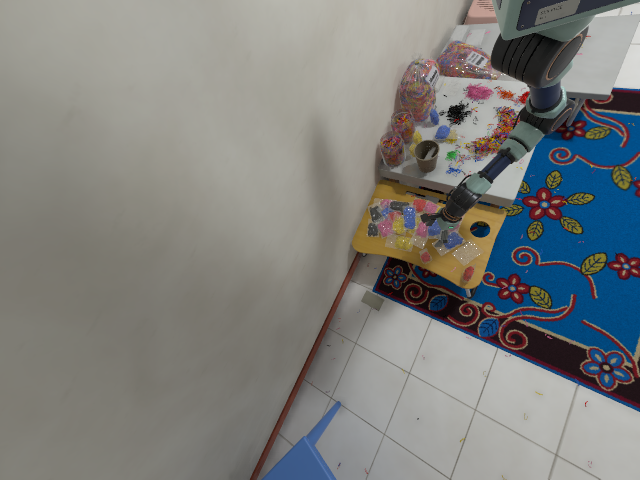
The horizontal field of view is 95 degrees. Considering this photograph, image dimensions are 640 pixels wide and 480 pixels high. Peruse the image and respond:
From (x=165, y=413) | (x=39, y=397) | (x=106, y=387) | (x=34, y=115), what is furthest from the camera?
(x=165, y=413)

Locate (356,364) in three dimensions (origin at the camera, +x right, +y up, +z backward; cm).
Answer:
(19.1, -65.2, -152.9)

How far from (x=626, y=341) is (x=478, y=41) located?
1.584 metres

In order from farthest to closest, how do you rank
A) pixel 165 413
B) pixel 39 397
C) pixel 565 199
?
pixel 565 199 → pixel 165 413 → pixel 39 397

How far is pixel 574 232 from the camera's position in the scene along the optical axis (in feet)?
4.534

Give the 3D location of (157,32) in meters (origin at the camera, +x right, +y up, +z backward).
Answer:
(-0.275, 0.351, -0.495)

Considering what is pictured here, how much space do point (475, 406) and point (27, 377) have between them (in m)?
1.517

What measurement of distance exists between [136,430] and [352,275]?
3.913 ft

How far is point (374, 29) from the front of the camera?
1050mm

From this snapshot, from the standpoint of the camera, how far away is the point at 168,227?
2.072 ft

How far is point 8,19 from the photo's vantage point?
0.359 metres

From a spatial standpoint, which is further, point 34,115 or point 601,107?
point 601,107

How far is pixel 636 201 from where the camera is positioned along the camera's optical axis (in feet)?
4.389

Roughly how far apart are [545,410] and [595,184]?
1.076 m

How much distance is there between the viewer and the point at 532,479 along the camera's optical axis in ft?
3.784

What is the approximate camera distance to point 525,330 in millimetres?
1320

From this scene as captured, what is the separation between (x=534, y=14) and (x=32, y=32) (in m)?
0.690

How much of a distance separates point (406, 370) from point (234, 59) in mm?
1446

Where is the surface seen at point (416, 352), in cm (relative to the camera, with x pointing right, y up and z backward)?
(47.9, -55.8, -144.9)

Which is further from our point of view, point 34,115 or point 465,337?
point 465,337

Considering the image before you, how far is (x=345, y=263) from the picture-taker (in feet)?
5.166

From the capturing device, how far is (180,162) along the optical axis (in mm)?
605

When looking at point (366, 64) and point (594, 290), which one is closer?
point (366, 64)
